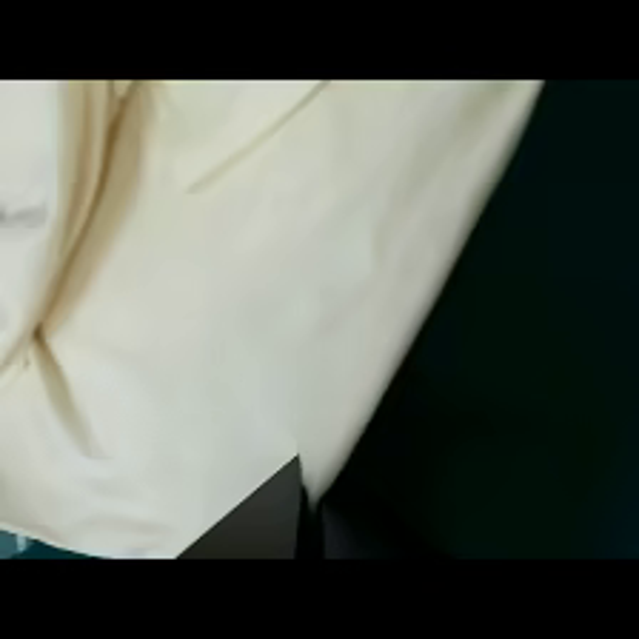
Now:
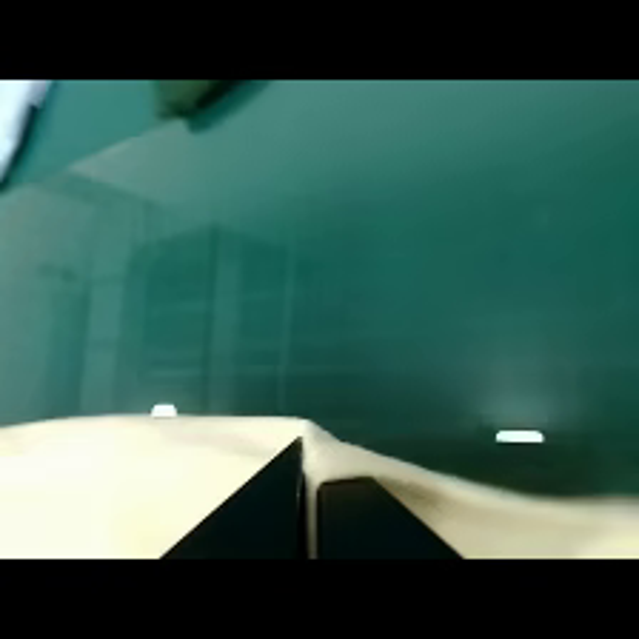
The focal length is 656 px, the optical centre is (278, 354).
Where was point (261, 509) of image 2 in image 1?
on the gripper
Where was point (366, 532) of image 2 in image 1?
on the gripper
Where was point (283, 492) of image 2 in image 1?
on the gripper
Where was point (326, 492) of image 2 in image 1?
on the gripper
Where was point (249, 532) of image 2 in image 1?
on the gripper
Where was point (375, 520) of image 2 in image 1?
on the gripper
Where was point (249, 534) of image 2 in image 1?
on the gripper
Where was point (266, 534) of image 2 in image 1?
on the gripper
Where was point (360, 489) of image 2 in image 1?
on the gripper
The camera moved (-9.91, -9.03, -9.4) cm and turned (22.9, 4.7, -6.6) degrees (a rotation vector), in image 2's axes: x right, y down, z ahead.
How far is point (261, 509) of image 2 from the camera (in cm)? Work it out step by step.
Match in image 1: it moves with the camera, so can't triangulate
Depth by eye: about 12.4 cm
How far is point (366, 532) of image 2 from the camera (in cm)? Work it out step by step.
Match in image 1: it moves with the camera, so can't triangulate
Depth by eye: about 11.3 cm
